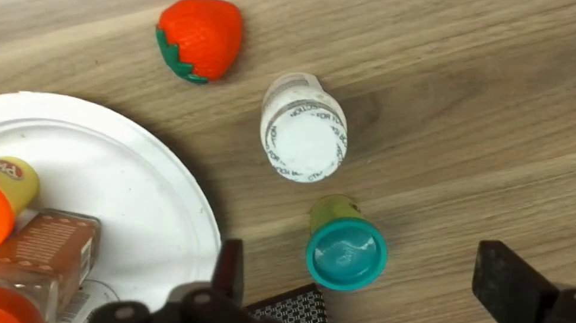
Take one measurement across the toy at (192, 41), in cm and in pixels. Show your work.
Real size ≈ 4.6 cm
Endpoints: (157, 41), (241, 41)
Size in the image = 241 - 157 = 84 px
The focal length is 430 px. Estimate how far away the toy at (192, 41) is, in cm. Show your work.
Distance = focal length · real size / size in the image = 430 · 4.6 / 84 = 23.5 cm
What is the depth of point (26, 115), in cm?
26.7
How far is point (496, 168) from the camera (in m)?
0.307
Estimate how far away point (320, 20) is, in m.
0.266
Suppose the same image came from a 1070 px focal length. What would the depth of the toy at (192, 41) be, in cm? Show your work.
Distance = focal length · real size / size in the image = 1070 · 4.6 / 84 = 58.6 cm
